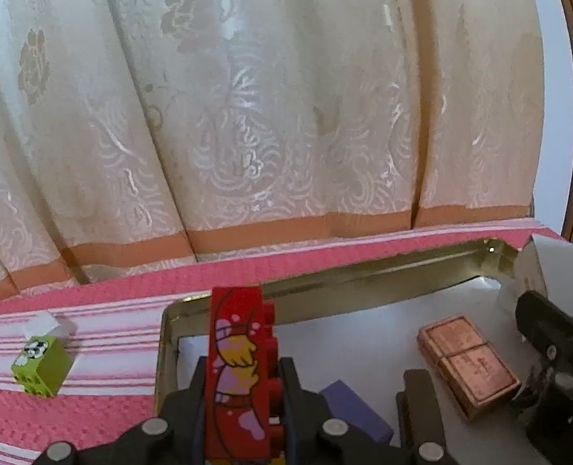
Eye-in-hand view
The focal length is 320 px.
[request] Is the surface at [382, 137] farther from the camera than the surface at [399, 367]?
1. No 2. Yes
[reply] 2.
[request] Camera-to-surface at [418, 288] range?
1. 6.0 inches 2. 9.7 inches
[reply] 2.
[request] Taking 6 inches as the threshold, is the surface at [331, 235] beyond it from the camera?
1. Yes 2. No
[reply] 1.
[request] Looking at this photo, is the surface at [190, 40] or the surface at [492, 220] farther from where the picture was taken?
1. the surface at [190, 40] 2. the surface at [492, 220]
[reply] 2.
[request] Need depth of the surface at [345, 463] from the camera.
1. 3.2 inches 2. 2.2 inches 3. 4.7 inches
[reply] 2.
